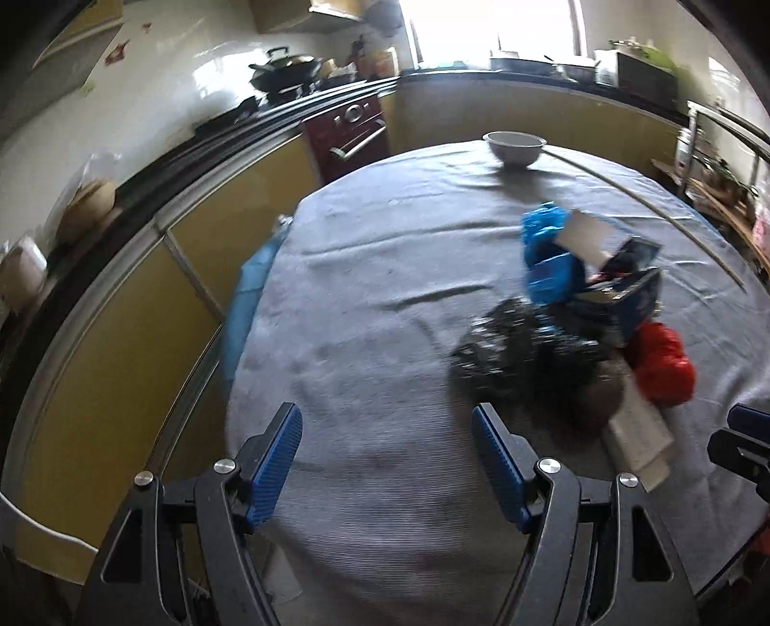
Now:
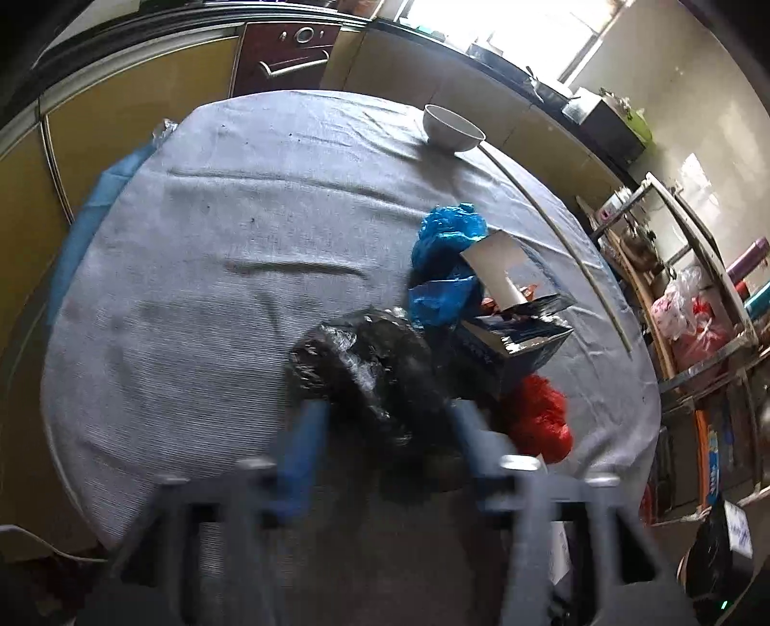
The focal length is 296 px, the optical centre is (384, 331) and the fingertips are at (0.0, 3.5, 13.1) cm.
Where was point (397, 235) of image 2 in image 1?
[506, 250]
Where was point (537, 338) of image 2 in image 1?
[634, 283]
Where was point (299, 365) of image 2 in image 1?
[460, 363]
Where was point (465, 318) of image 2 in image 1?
[576, 291]
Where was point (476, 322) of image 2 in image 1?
[585, 291]
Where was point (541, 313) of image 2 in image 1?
[638, 267]
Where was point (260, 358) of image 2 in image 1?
[426, 365]
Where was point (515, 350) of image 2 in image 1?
[619, 297]
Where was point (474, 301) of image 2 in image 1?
[579, 275]
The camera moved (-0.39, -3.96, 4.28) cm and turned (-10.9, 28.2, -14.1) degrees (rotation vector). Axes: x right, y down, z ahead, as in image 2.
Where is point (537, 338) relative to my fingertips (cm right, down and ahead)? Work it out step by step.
Same point in image 1: (634, 283)
Lens distortion: too large to triangulate
Depth ≈ 17.2 cm
Right of the camera ≈ 9.8 cm
Down from the camera ≈ 0.5 cm
From the fingertips = (right, down, depth) − fingertips = (9.8, 0.5, 17.2) − (0.0, 3.5, 13.1) = (9.8, -3.0, 4.1) cm
Between the fingers? no
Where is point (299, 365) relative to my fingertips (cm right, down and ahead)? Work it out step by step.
Same point in image 1: (460, 363)
Lens distortion: small
With the camera's turn undone = (460, 363) rotated by (10.9, -28.2, 14.1) degrees = (309, 305)
Parallax in y = 305 − 365 = -60 px
Pixels from centre = 305 − 331 = -26 px
Depth = (focal length × move down − pixels from centre × move ahead) / parallax = (296 × (-3.96) − (-26) × 4.28) / (-60) = (-1172.16 − (-111.28)) / (-60) = -1060.88 / (-60) = 17.7 cm
Right of the camera = (x − centre x) × depth / focal length = (299 − 384) × 17.7 / 296 = -5.1 cm
Down from the camera = (y − centre y) × depth / focal length = (365 − 331) × 17.7 / 296 = 2.0 cm
From the fingertips = (right, down, depth) − fingertips = (-5.1, 2.0, 17.7) − (0.0, 3.5, 13.1) = (-5.1, -1.5, 4.6) cm
Between the fingers? no
